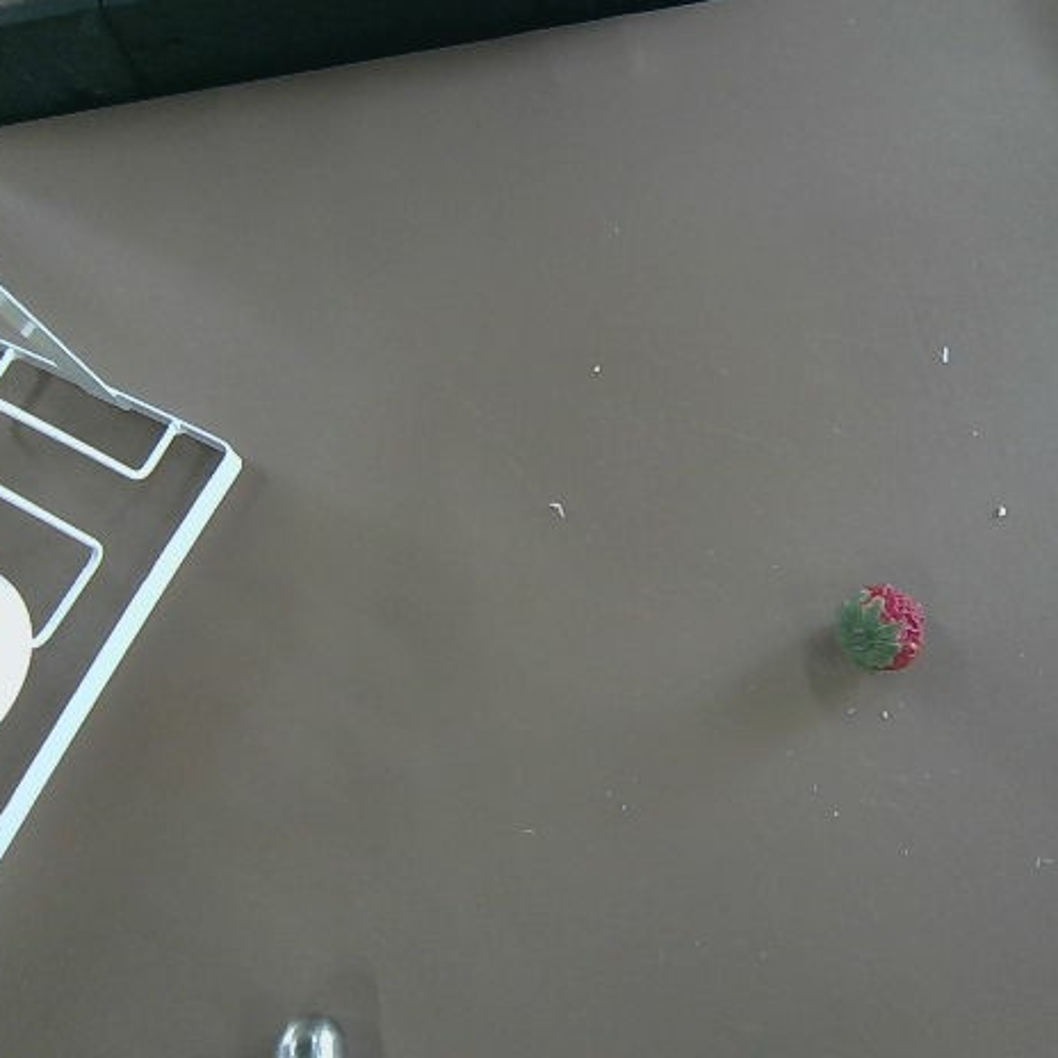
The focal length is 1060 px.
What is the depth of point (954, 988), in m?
0.370
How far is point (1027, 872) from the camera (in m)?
0.382
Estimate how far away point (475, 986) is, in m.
0.367
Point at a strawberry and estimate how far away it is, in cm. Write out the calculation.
Pixel: (883, 623)
Opposite edges: (837, 627), (924, 627)
Size in pixels = 924 − 837 = 87 px
Actual size ≈ 3.1 cm
Distance from the camera = focal length × actual size / size in pixels = 1060 × 3.1 / 87 = 37.8 cm
